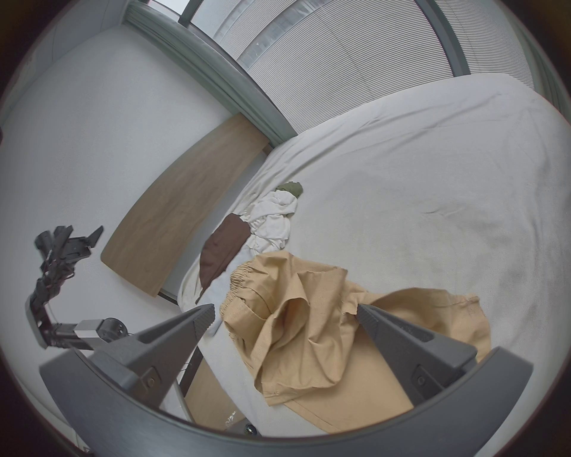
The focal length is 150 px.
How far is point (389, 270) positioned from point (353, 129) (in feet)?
2.075

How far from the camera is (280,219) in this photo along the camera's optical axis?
0.452m

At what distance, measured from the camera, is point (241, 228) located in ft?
1.847

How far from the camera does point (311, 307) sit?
0.600ft

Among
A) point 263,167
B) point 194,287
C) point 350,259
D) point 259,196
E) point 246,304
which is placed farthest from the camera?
point 263,167

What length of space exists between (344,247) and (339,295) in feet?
0.417

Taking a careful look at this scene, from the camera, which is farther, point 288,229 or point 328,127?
point 328,127

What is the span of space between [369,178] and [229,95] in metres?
1.365

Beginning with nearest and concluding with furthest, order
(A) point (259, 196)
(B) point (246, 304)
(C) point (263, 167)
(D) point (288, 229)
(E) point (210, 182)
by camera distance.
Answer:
(B) point (246, 304), (D) point (288, 229), (A) point (259, 196), (E) point (210, 182), (C) point (263, 167)

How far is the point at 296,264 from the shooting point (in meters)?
0.304

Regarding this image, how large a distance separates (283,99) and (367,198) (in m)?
1.250

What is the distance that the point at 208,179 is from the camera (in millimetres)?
944

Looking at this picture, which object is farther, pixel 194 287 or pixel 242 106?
pixel 242 106

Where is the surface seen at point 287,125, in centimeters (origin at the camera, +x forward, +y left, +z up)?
(115.1, -2.1, 86.7)

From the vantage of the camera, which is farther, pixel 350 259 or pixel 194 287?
pixel 194 287

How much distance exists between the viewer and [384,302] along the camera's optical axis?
127mm

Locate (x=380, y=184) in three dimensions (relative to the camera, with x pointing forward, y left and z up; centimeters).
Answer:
(31.3, -22.0, 10.3)

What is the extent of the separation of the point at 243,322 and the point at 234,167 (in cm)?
110.2

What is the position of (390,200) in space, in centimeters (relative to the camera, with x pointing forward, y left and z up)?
(27.2, -21.4, 5.8)

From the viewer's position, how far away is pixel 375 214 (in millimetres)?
281

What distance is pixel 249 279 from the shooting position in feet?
0.838

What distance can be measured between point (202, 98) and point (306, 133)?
96.9 centimetres

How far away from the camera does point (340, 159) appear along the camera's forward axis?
0.484m
